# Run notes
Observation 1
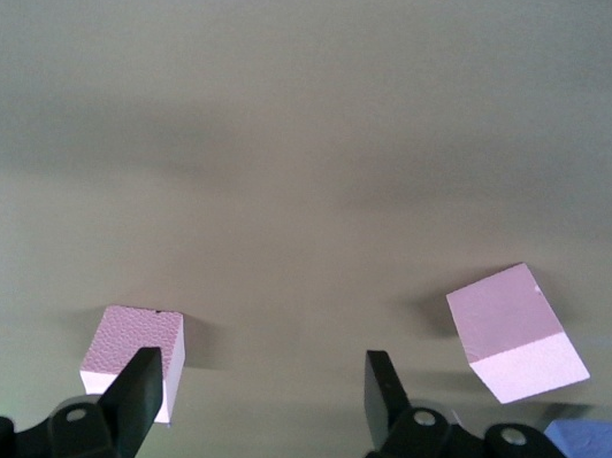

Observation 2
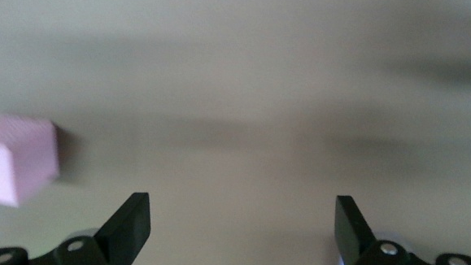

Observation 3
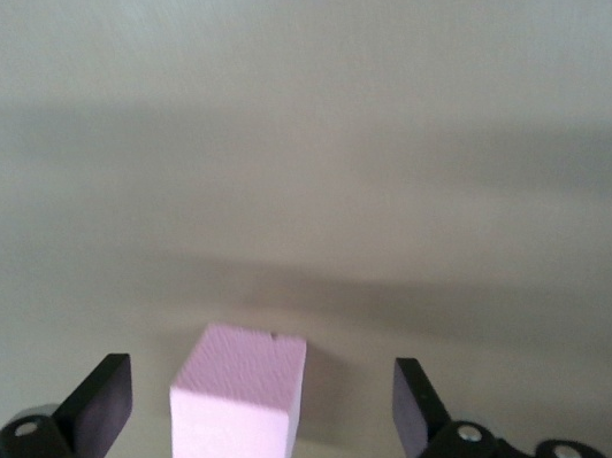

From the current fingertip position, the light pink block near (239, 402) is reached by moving 1 cm left, 3 cm down and 5 cm forward.
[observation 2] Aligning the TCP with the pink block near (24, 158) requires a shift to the left.
